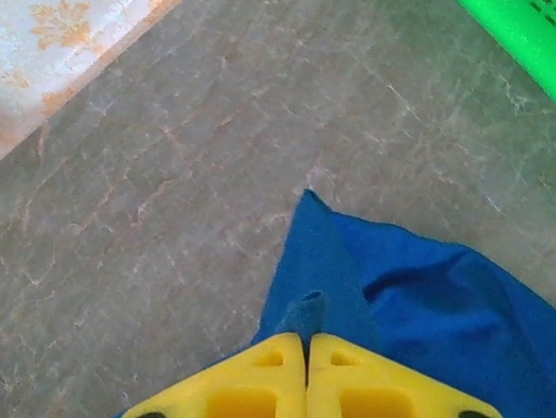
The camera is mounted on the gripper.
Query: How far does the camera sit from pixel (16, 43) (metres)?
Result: 0.409 m
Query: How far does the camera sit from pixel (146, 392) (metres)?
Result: 0.321 m
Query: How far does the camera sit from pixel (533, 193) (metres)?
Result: 0.226 m
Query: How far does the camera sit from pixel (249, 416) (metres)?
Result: 0.075 m
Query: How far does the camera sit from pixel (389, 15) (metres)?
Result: 0.290 m
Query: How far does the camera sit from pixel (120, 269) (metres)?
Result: 0.357 m
